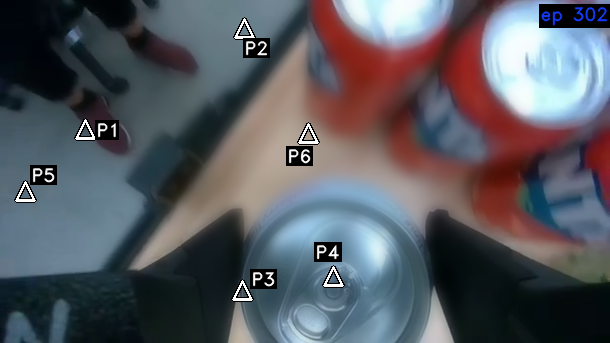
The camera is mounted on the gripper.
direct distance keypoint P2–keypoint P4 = 135 cm.
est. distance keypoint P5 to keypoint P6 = 133 cm.
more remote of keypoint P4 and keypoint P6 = Keypoint P6.
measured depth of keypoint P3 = 9 cm.
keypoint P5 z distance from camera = 109 cm.
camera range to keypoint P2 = 126 cm.
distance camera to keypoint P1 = 113 cm.
